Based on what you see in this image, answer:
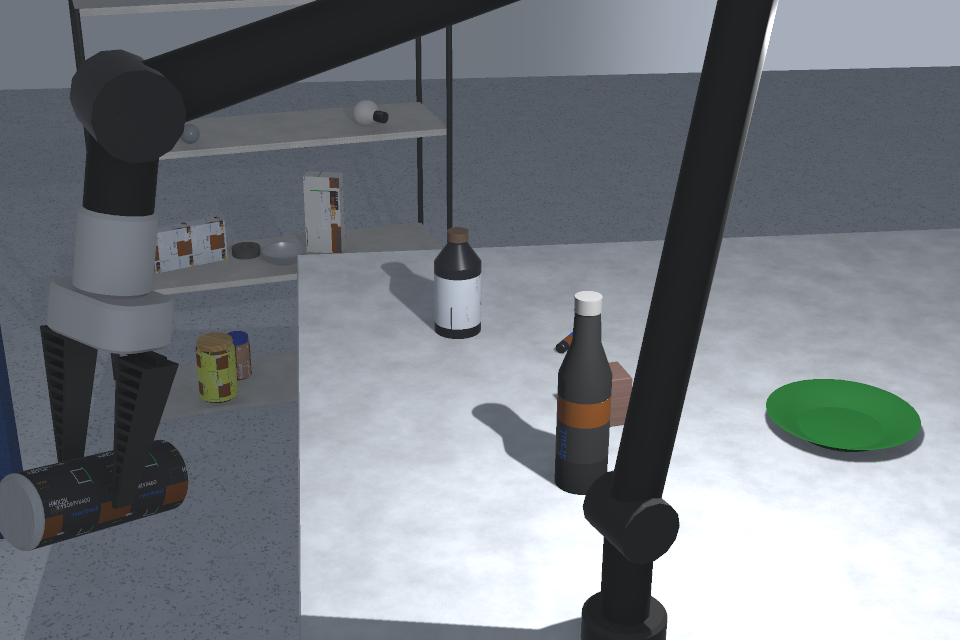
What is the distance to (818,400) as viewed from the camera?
1.68 metres

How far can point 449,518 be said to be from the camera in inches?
56.59

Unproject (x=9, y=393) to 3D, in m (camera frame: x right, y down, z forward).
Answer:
(-0.896, 0.140, 2.504)

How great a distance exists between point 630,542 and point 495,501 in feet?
1.10

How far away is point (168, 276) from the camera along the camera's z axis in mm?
2945

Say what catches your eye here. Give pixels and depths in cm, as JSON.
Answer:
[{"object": "can", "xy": [85, 496], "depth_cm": 89.5}]

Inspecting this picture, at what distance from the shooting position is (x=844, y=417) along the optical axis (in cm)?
164.7

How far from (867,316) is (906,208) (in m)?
2.60

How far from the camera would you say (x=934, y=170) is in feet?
15.61

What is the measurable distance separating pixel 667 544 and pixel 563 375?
0.31m

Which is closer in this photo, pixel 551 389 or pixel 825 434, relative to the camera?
pixel 825 434

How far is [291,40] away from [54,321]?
24.9 cm

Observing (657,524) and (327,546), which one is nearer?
(657,524)

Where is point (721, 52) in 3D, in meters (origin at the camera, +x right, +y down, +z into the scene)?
(0.190, -0.210, 1.034)

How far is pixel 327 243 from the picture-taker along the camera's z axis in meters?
3.07

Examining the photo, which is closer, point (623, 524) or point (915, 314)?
point (623, 524)

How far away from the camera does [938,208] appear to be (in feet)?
14.36

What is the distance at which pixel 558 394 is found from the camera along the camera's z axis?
1.46 m
